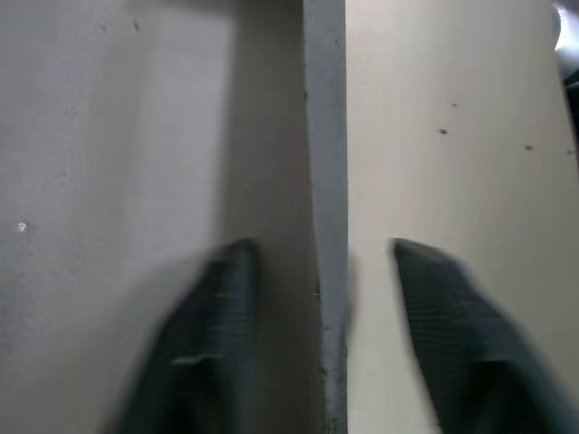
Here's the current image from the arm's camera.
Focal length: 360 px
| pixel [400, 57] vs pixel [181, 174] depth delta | 3.6 cm |
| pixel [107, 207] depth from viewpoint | 9.9 cm |
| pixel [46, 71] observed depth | 10.5 cm |
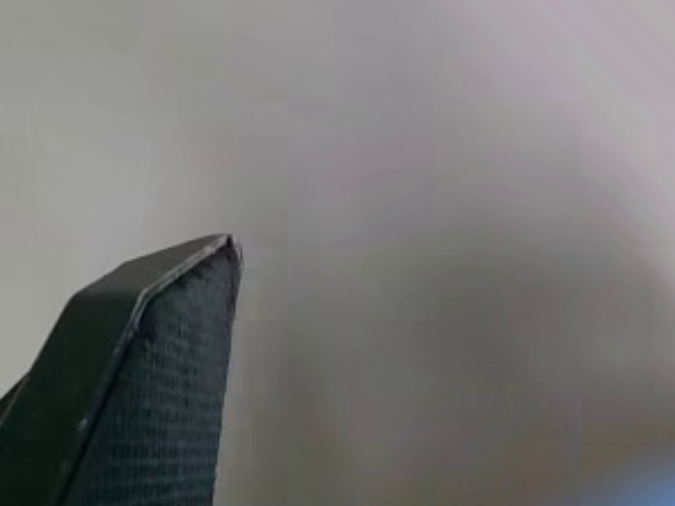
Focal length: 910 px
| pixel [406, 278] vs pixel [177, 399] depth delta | 9.7 cm |
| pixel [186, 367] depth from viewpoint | 8.5 cm |
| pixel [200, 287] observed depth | 9.1 cm |
